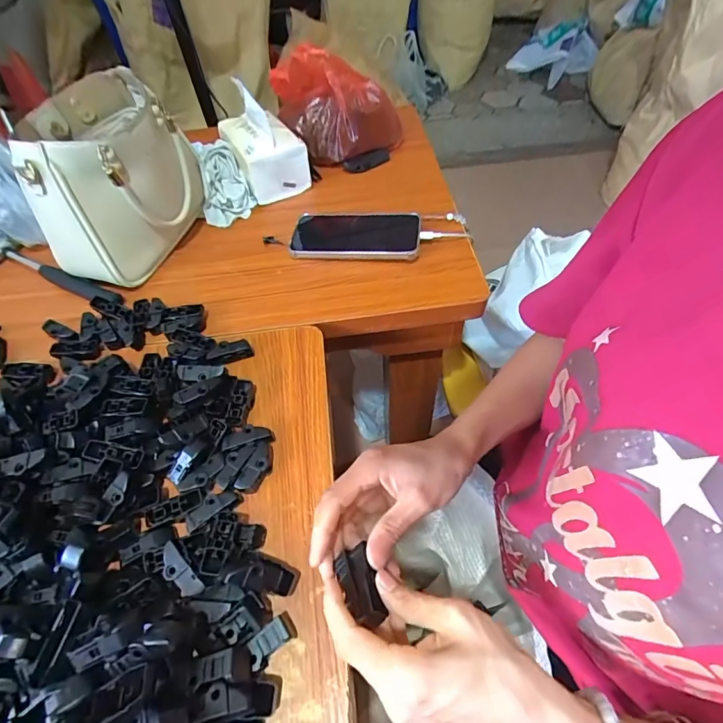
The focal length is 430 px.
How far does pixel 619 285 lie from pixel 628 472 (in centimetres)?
11.2

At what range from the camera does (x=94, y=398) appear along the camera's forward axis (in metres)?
0.408

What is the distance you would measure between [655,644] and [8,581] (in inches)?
16.57

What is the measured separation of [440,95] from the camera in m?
1.838

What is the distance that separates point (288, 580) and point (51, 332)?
1.273 ft

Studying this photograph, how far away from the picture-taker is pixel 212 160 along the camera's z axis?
23.16 inches

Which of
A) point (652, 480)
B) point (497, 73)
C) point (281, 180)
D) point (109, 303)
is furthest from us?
point (497, 73)

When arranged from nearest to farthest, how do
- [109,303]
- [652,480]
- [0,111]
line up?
[652,480], [109,303], [0,111]

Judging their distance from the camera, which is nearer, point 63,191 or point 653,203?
point 653,203

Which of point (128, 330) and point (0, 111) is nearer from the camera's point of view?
point (128, 330)

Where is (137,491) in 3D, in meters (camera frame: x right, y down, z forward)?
(-0.190, 0.110, 0.362)

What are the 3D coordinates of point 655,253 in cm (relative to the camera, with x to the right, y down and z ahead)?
(15.9, -5.8, 23.1)

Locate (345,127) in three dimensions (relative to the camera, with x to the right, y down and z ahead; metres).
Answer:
(-0.023, -0.333, 0.607)

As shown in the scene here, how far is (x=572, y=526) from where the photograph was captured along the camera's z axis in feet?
0.798

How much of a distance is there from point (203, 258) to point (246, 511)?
34.9 cm

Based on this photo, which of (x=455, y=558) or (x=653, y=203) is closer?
(x=653, y=203)

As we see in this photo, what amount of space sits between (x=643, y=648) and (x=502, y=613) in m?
0.264

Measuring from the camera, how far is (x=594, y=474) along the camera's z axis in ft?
0.757

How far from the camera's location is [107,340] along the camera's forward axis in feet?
1.550

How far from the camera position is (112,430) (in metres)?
0.385

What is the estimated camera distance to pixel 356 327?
50.5 cm

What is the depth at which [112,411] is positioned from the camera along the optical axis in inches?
15.64
